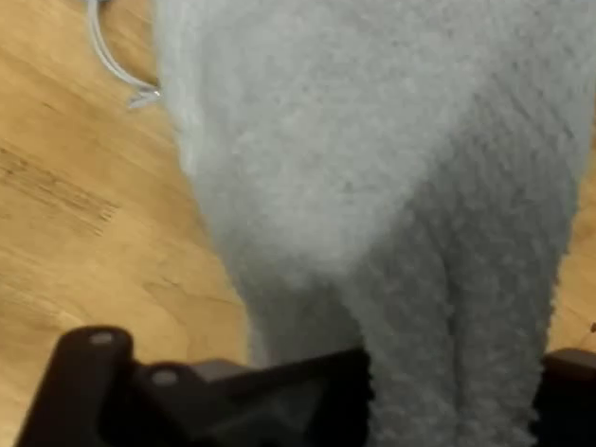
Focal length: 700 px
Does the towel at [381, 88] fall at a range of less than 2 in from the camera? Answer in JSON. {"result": false}
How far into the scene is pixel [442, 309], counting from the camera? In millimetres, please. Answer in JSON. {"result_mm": 119}
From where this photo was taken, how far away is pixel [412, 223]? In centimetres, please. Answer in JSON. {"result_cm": 12.0}
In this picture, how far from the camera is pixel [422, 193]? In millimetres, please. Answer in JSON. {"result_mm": 121}
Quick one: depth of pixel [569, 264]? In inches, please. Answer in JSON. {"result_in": 15.4}
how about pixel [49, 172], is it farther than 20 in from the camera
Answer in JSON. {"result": false}
